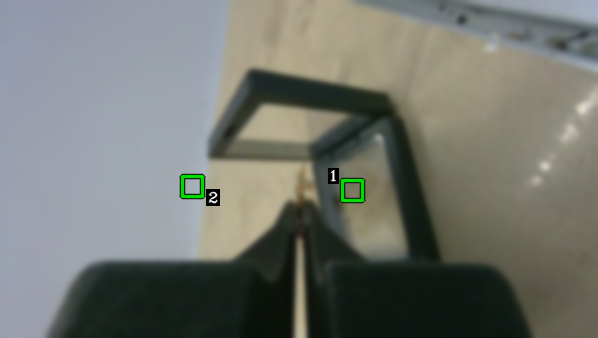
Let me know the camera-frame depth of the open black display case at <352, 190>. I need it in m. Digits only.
0.163
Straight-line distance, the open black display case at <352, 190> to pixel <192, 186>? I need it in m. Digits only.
0.425
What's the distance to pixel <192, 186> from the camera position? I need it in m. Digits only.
0.526
